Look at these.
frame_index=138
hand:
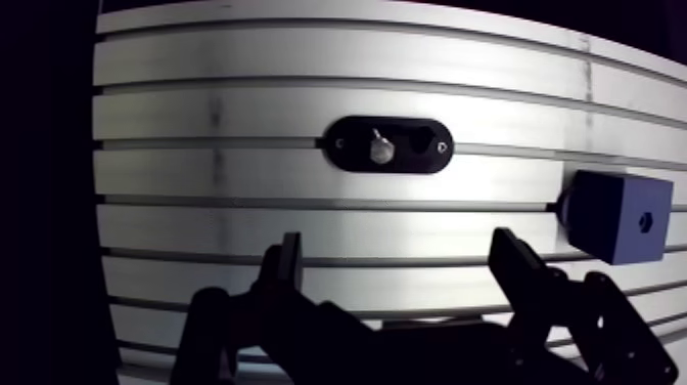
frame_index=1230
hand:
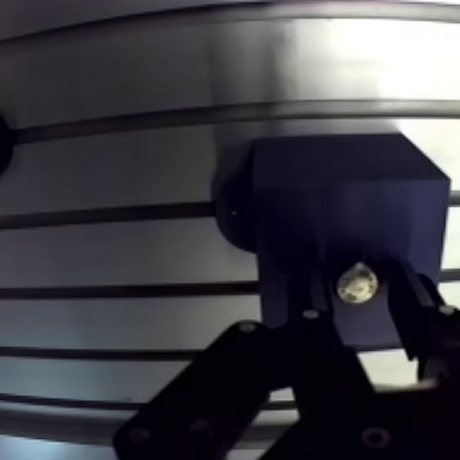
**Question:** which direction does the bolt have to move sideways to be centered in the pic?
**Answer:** left

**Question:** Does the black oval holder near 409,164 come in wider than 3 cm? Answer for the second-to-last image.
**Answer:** Yep

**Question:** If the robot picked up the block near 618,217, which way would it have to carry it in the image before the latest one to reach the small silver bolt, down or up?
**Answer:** up

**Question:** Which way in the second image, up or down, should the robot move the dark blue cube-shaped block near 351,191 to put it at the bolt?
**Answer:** down

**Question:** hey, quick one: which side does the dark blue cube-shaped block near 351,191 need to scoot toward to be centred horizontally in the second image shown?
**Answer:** left

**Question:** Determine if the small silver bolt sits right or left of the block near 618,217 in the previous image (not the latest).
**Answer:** left

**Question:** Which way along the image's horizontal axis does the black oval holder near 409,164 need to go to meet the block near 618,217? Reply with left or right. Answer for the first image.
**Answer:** right

